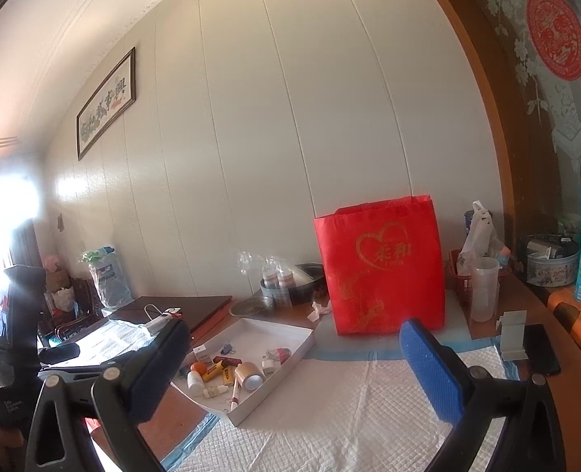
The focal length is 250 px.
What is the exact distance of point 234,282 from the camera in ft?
4.072

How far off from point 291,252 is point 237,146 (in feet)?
1.740

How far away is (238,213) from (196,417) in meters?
0.893

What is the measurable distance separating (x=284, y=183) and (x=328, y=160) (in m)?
0.207

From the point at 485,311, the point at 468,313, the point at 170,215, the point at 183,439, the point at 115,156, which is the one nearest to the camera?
the point at 183,439

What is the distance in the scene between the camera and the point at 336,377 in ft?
1.433

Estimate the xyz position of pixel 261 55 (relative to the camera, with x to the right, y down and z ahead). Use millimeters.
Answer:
(-133, -817, 924)

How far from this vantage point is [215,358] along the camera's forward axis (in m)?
0.564

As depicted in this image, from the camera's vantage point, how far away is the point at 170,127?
3.895ft

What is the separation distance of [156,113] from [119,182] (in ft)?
1.930

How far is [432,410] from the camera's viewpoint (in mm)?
280

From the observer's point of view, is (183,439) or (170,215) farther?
(170,215)

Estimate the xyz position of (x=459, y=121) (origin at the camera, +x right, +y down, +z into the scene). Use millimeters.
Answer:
(623, -433, 713)

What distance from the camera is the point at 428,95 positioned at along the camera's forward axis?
73.3cm

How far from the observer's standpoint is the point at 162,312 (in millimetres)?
1174

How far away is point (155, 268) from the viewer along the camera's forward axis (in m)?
1.473

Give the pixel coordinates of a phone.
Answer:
(542, 348)

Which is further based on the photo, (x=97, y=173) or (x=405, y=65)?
(x=97, y=173)
